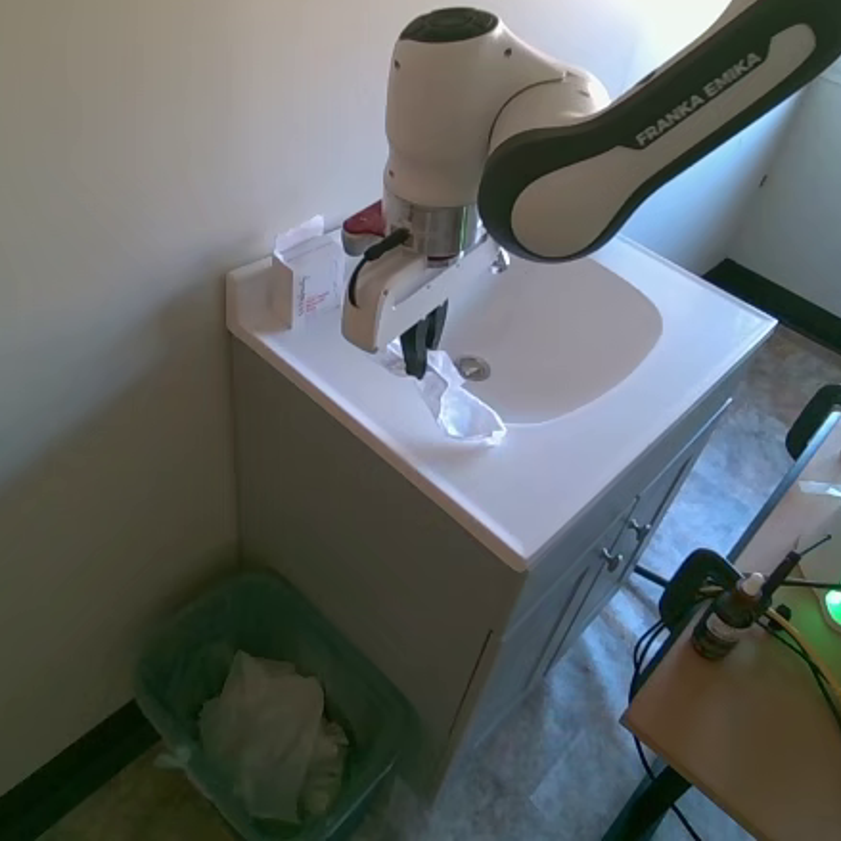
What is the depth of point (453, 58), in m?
0.533
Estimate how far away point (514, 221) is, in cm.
51.2
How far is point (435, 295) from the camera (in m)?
0.701
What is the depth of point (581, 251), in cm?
52.7
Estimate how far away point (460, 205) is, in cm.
61.6
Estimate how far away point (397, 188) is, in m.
0.613
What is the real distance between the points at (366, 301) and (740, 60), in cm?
32.0
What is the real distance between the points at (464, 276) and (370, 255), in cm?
14.4
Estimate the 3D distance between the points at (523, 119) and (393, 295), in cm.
18.6
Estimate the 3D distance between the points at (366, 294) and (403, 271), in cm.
3.7
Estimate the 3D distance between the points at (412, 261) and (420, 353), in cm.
13.5
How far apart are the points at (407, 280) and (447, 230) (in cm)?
5.6
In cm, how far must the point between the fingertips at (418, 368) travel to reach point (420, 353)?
4.3
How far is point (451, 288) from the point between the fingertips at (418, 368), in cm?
11.0
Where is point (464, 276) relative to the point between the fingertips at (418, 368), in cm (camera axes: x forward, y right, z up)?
-6.4, 4.4, 8.8
